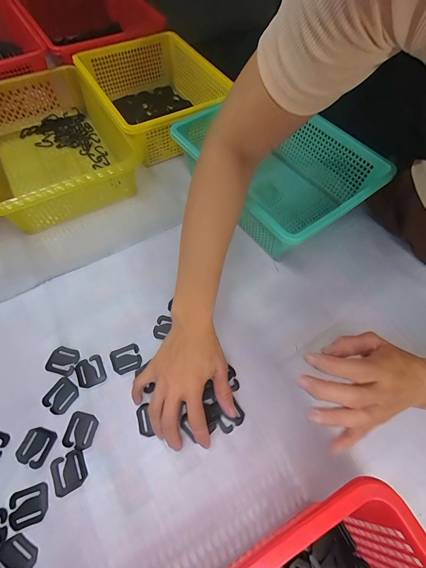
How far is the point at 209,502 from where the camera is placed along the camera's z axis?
0.30 m

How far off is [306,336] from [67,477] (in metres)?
0.34

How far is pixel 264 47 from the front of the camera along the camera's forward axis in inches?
8.74

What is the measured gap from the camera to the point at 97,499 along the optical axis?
0.995 feet

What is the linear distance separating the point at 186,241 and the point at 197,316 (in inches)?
3.48

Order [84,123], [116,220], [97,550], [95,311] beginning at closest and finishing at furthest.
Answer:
[97,550]
[95,311]
[116,220]
[84,123]

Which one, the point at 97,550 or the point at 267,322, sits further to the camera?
the point at 267,322

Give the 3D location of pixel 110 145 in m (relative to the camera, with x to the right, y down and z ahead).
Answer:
(-0.221, -0.300, 0.593)

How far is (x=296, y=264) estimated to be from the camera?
0.46 meters

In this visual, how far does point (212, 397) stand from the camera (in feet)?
1.17

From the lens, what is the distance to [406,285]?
0.44 metres

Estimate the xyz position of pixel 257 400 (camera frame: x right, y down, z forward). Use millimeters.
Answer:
(57, 151, 353)

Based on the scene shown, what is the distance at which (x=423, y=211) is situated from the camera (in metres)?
0.39

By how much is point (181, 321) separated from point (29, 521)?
0.26 m

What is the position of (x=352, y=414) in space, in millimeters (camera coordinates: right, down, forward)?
(110, 103, 216)

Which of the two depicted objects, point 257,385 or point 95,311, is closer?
point 257,385

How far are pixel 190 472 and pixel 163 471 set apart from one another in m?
0.03

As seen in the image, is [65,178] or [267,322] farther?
[65,178]

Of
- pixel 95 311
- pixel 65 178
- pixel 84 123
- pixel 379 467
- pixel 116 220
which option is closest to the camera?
pixel 379 467

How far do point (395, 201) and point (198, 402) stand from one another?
1.384 ft

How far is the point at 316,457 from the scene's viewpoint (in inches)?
12.79

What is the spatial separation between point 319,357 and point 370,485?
0.10 m

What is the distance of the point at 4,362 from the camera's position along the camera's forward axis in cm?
37.3
